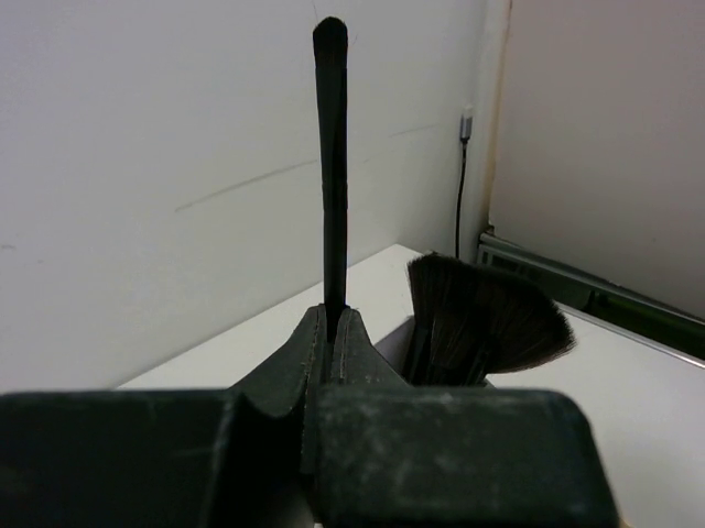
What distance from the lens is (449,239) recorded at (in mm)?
693

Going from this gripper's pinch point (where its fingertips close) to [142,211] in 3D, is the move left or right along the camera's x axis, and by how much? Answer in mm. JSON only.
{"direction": "left", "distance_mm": 157}

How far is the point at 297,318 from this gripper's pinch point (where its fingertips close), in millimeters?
301

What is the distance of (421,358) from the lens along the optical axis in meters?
0.215

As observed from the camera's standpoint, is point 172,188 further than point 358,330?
Yes

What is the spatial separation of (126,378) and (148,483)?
38.9 centimetres

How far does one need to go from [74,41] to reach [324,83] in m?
0.237

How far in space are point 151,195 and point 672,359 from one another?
47.4 centimetres

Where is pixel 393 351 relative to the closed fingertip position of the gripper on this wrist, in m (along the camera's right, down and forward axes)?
(0.026, 0.026, 0.071)

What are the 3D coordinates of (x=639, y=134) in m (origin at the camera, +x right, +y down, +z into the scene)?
(0.342, -0.157, 0.517)

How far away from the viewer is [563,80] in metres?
0.553

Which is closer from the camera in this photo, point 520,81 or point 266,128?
point 266,128

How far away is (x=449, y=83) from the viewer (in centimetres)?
55.9

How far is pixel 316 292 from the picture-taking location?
1.589 feet

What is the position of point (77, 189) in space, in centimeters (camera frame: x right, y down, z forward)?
(-19.1, -5.1, 29.2)

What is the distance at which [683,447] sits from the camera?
312 millimetres

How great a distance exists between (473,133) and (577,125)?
13.8cm

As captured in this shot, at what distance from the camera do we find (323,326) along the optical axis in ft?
0.413

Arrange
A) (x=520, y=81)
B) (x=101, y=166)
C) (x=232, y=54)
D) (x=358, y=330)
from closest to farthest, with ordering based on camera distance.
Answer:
1. (x=358, y=330)
2. (x=101, y=166)
3. (x=232, y=54)
4. (x=520, y=81)

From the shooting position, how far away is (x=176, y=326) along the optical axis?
1.255 feet

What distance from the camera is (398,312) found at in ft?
1.489

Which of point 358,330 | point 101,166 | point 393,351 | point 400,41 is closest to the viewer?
point 358,330

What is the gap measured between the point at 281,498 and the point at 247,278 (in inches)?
14.62

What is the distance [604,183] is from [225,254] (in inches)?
19.29

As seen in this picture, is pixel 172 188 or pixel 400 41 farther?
pixel 400 41

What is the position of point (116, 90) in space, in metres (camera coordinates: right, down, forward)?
(-0.163, -0.118, 0.290)

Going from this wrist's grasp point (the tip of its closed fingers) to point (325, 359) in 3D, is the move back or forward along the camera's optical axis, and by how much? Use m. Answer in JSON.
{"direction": "back", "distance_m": 0.039}
